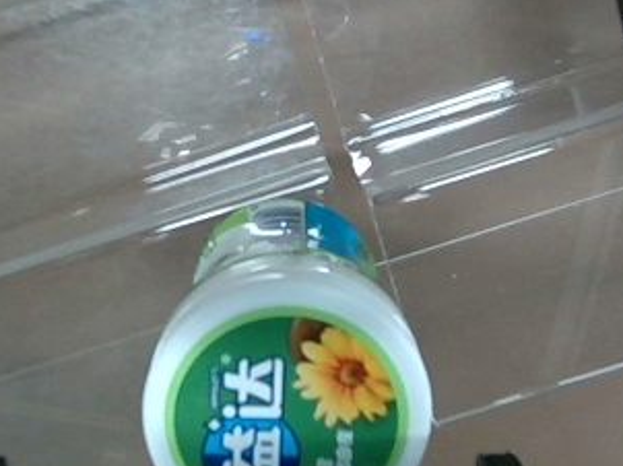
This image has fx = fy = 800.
Query: What's the depth to point column 549, row 157 (centimeters)?
Result: 37.7 centimetres
Query: What's the depth to point column 60, row 95 (centimeters)?
Result: 35.9 centimetres
Query: Point column 619, row 419 closer than point column 227, row 44?
Result: no
Query: camera to point column 463, row 398 distance pls
(Unit: centimeters)
Result: 40.6 centimetres
Query: does the camera sit more than 8 centimetres from point column 419, row 405
Result: yes
Query: How far is point column 357, row 165 from where the picture was taken (centimeters)?
Result: 37.3 centimetres
Query: Estimate the real-world distance between point column 463, row 398 and point column 619, row 419. (Unit: centimeters)
Result: 8.2 centimetres
